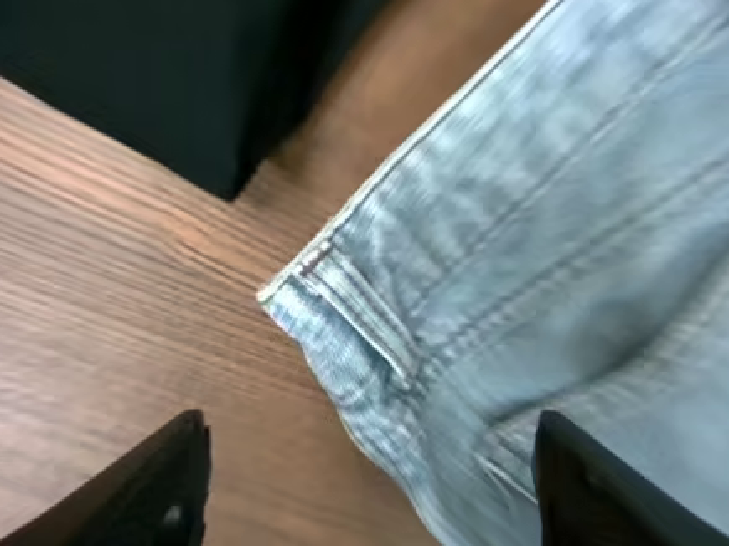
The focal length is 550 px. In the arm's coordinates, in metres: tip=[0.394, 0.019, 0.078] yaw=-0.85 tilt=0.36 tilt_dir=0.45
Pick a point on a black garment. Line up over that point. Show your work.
Black garment: pixel (180, 41)
Going straight down, the gripper lands at: (347, 321)
Error right in the picture ≈ -0.043 m
Error up in the picture ≈ 0.079 m
Picture right, in the arm's axes = (cos(yaw), sin(yaw)) = (cos(-0.85), sin(-0.85)) = (0.660, -0.751)
Picture up, in the arm's axes = (-sin(yaw), cos(yaw)) = (0.751, 0.660)
Move = error right · picture right + error up · picture up = -0.043 · (0.660, -0.751) + 0.079 · (0.751, 0.660) = (0.031, 0.084) m
Goal = tip + move = (0.394, 0.019) + (0.031, 0.084) = (0.425, 0.103) m
Distance to move = √(0.031² + 0.084²) = 0.090 m
Lined up before the move (within 0.02 m)? 0.090 ≥ 0.02, so no
